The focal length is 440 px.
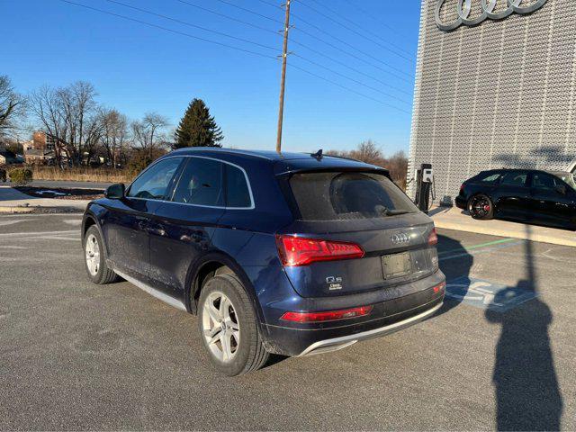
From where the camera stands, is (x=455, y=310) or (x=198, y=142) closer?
(x=455, y=310)

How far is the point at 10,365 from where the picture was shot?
322 centimetres

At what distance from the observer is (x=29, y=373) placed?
3102 mm

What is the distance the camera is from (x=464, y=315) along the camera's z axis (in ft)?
15.3

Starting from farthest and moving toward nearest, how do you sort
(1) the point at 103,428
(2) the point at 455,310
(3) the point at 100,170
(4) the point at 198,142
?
(4) the point at 198,142 → (3) the point at 100,170 → (2) the point at 455,310 → (1) the point at 103,428

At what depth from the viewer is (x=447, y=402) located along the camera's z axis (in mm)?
2918

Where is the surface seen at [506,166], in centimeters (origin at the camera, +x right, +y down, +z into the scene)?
(836, -188, 1698)

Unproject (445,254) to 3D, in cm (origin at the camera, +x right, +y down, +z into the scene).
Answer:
(281, 68, 794)

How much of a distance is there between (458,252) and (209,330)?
6.12 metres

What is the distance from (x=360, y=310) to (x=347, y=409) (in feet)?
2.02

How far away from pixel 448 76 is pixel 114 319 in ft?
60.9

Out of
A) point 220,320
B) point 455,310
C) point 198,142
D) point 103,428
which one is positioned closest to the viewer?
point 103,428

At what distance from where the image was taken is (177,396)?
2889mm

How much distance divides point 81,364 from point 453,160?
18268 millimetres

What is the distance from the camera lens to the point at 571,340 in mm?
4059

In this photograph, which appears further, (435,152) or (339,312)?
(435,152)

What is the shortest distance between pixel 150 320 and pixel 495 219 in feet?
37.8

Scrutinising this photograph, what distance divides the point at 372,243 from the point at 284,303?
74 cm

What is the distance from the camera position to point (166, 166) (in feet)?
14.6

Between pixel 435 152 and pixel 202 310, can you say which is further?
pixel 435 152

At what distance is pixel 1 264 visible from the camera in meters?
6.22

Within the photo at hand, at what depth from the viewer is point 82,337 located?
3768 millimetres

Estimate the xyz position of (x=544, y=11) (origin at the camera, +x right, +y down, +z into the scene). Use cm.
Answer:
(923, -738, 1598)
